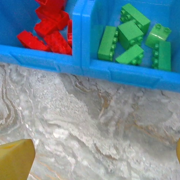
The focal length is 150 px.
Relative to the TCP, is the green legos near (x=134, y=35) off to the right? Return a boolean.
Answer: True
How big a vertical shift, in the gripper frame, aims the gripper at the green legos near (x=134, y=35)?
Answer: Up: 49 millimeters.
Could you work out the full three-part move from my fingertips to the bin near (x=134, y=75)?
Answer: Right: 41 millimeters, up: 3 millimeters, forward: 125 millimeters.
